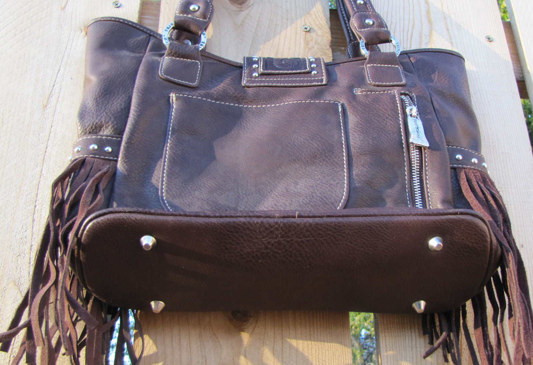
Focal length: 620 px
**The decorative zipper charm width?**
Approximately 1.3 centimetres

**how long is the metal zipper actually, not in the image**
Approximately 9.4 centimetres

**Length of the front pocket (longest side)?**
Approximately 15.1 centimetres

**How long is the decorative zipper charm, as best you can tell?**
Approximately 4.5 centimetres

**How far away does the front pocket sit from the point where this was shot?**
Approximately 51.5 centimetres

